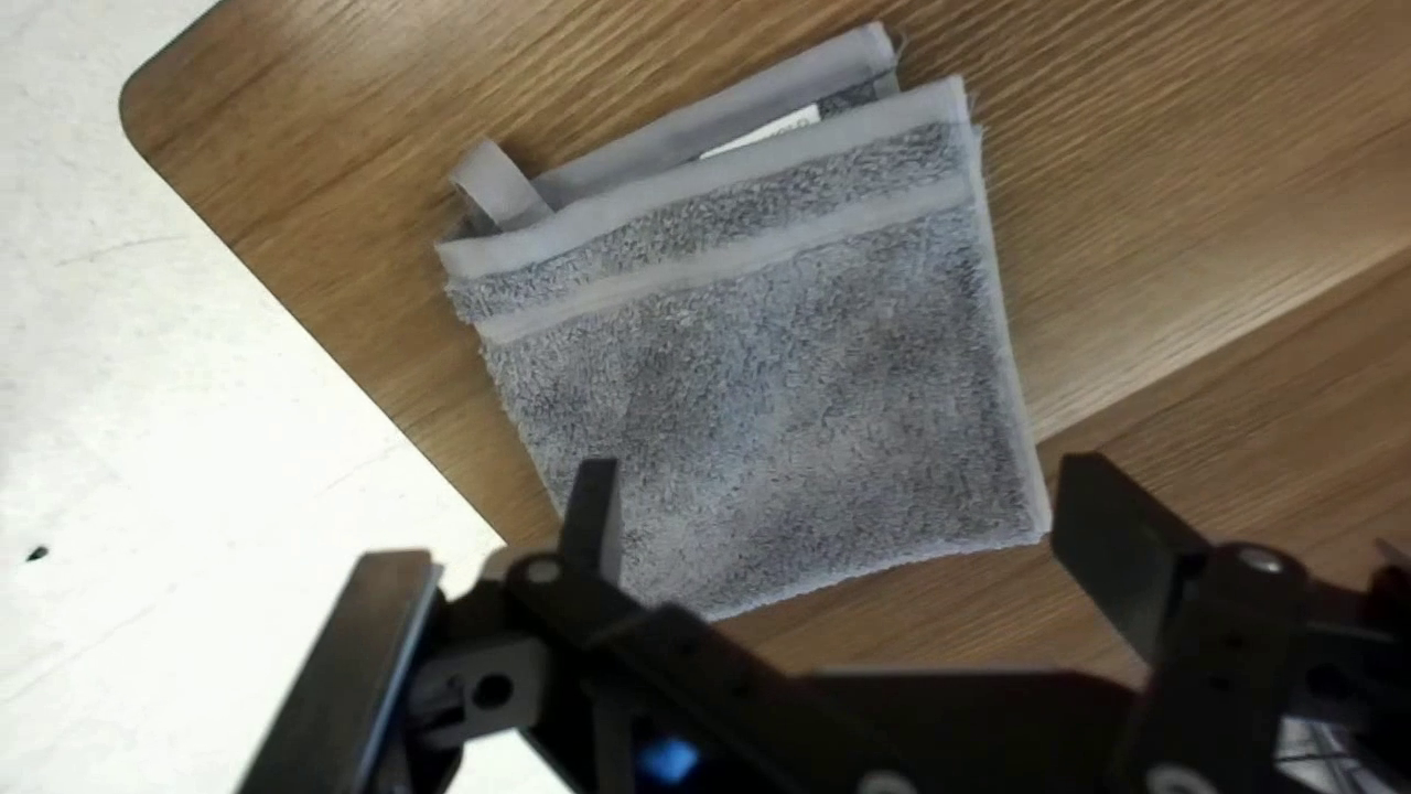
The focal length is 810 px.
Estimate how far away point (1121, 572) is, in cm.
13.8
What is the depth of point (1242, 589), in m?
0.110
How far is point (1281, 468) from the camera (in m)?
0.320
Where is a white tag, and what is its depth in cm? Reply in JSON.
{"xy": [761, 132], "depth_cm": 25.6}
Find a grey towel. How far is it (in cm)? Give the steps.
Pixel: (750, 375)
Edge pixels: (499, 395), (998, 272)
Size in the image = sqrt((998 - 499)**2 + (395 - 272)**2) = 514 px
Real size ~ 17.1 cm
Depth = focal length * real size / size in the image = 810 * 17.1 / 514 = 26.9 cm
